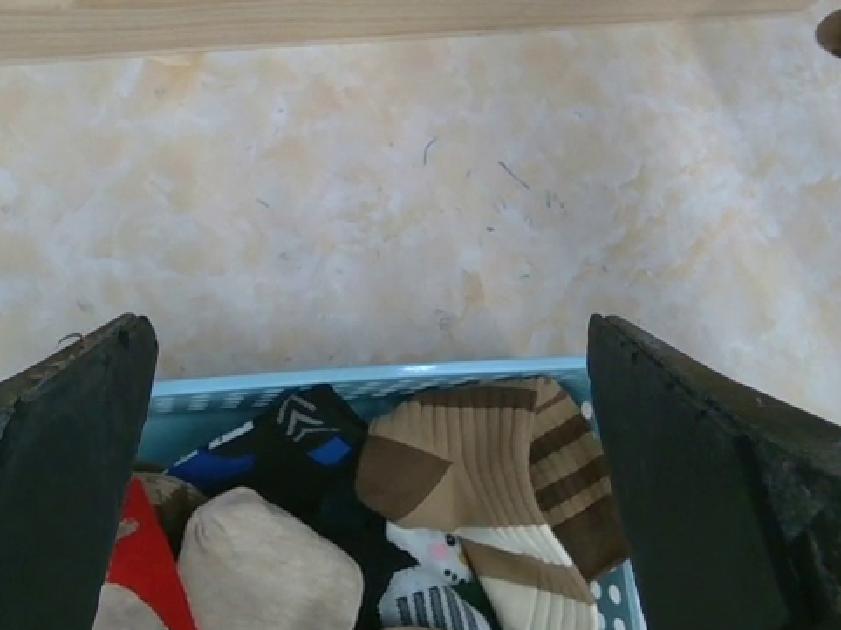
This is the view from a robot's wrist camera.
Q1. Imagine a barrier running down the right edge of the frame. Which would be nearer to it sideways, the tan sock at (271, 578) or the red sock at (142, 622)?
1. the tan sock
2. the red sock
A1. 1

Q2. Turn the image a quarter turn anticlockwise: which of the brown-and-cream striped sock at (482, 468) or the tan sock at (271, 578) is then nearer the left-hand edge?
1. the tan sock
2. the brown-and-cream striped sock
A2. 2

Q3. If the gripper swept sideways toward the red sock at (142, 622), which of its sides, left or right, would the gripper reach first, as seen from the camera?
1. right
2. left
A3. 1

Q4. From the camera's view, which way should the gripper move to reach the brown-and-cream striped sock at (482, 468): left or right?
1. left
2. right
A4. 2

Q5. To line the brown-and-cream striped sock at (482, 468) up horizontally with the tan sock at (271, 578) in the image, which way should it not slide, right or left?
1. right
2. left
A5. 1

